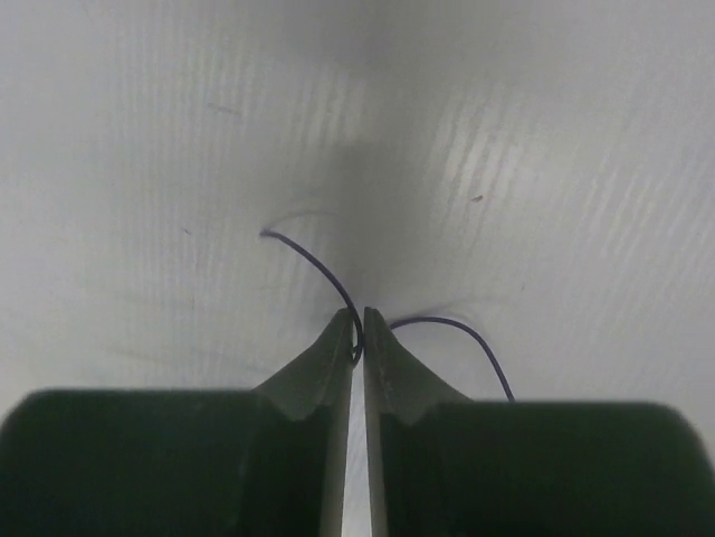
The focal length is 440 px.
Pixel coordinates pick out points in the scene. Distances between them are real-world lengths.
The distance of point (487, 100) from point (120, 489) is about 133 mm.
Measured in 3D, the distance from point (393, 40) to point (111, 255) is 120 mm.
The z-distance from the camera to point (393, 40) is 126 mm.
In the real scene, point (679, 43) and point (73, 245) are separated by 204 mm, point to point.
